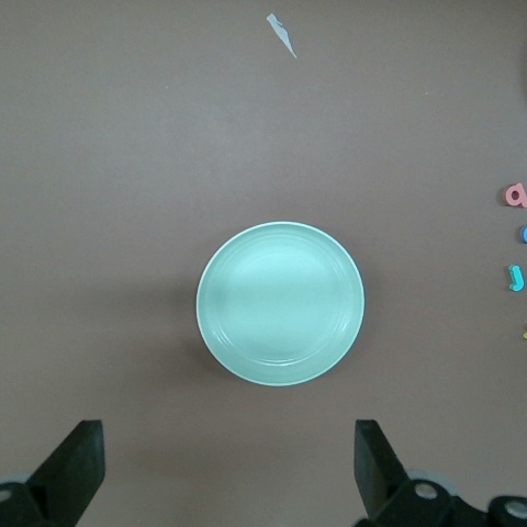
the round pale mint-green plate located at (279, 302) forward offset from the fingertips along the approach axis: 0.354 meters
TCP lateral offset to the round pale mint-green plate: 0.037 meters right
